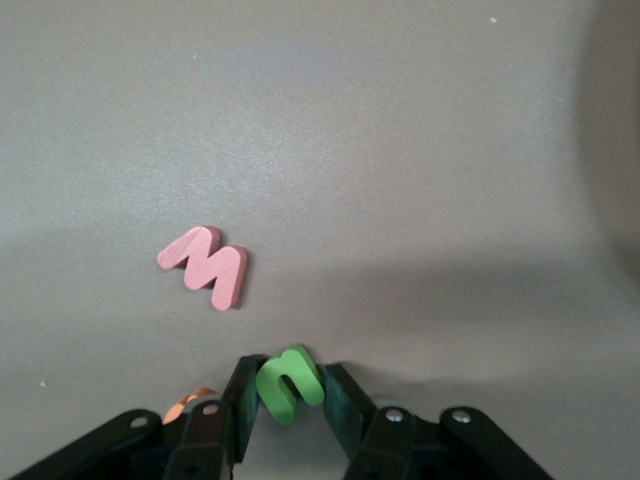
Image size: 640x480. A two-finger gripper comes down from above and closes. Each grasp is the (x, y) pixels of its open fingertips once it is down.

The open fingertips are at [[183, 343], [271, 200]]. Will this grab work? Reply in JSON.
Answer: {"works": true}

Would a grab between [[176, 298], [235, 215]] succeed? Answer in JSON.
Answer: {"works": true}

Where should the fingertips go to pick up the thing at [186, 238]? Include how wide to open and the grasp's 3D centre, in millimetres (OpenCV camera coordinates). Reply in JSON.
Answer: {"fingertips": [[180, 306], [243, 215]], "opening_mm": 46, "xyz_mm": [-45, 8, 158]}

